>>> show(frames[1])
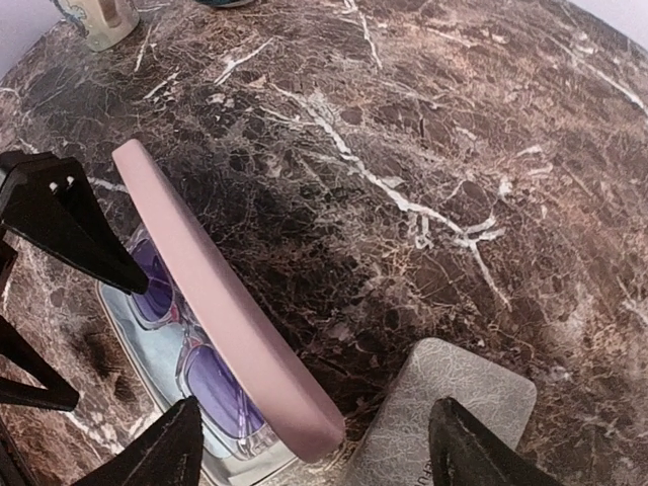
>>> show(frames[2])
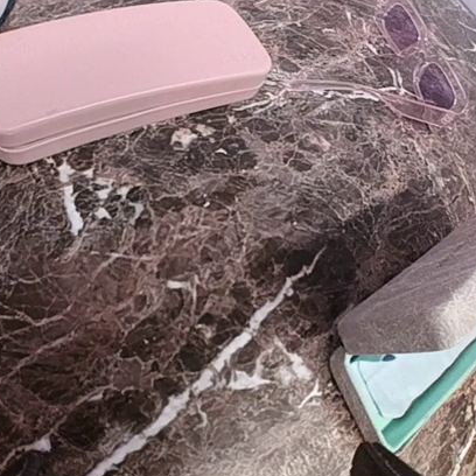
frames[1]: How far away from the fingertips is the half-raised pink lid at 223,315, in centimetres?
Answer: 4.4 cm
